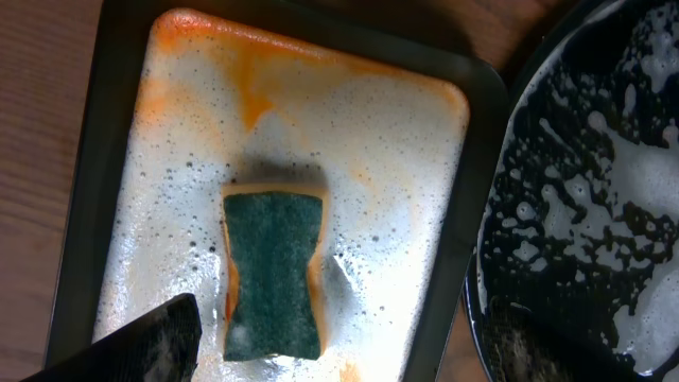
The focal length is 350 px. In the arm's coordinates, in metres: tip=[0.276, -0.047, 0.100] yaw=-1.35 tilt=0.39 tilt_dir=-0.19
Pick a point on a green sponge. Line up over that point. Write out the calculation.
Green sponge: at (273, 270)
Where the gripper would land: (315, 243)
Error right in the image ~ -0.020 m
Error up in the image ~ -0.013 m
Image right, in the arm's axes = (cos(yaw), sin(yaw)) = (cos(-1.35), sin(-1.35)) = (0.219, -0.976)
Image up, in the arm's axes = (-sin(yaw), cos(yaw)) = (0.976, 0.219)
Move = error right * image right + error up * image up = -0.020 * (0.219, -0.976) + (-0.013) * (0.976, 0.219) = (-0.017, 0.017) m
Goal = tip + move = (0.276, -0.047) + (-0.017, 0.017) = (0.259, -0.030) m
Distance to move = sqrt((-0.017)**2 + 0.017**2) = 0.024 m
Lined up already (within 0.02 m)? 0.024 >= 0.02, so no
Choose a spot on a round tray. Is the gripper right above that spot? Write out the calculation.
Round tray: at (595, 191)
Where the gripper would land: (315, 243)
Error right in the image ~ 0.185 m
Error up in the image ~ 0.023 m
Image right, in the arm's axes = (cos(yaw), sin(yaw)) = (cos(-1.35), sin(-1.35)) = (0.219, -0.976)
Image up, in the arm's axes = (-sin(yaw), cos(yaw)) = (0.976, 0.219)
Move = error right * image right + error up * image up = 0.185 * (0.219, -0.976) + 0.023 * (0.976, 0.219) = (0.063, -0.176) m
Goal = tip + move = (0.276, -0.047) + (0.063, -0.176) = (0.339, -0.223) m
Distance to move = sqrt(0.063**2 + (-0.176)**2) = 0.187 m
Lined up (within 0.02 m)? 0.187 >= 0.02, so no
